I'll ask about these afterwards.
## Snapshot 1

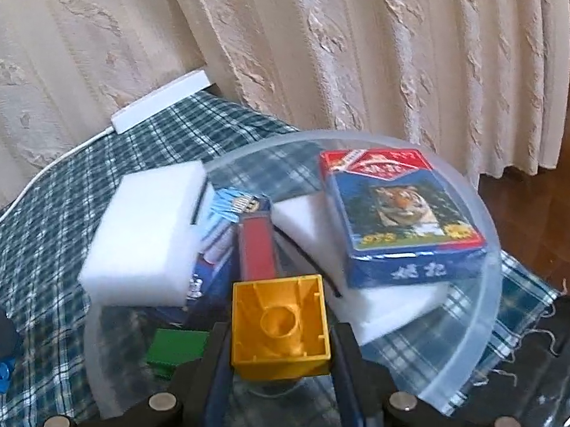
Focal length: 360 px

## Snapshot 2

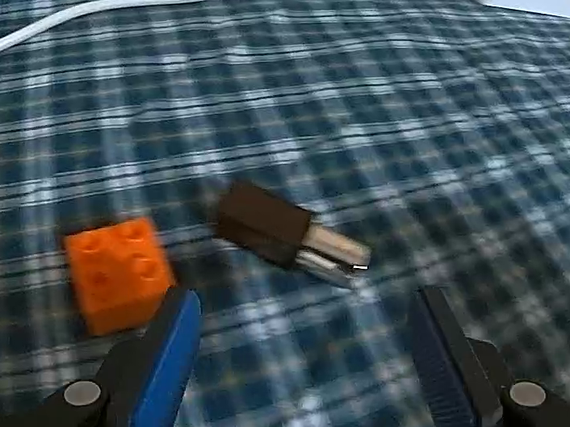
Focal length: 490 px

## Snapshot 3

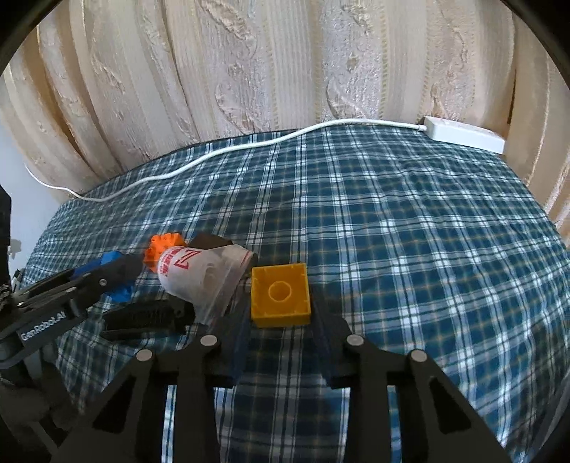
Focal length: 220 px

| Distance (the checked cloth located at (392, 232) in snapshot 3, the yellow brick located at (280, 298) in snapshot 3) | 12 centimetres |
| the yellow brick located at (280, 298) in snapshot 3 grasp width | 3 centimetres |
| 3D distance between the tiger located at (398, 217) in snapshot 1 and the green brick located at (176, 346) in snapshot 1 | 11 centimetres |
